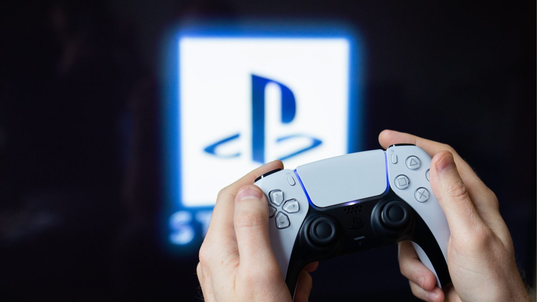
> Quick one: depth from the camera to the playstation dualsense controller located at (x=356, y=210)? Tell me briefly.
Maybe 0.426m.
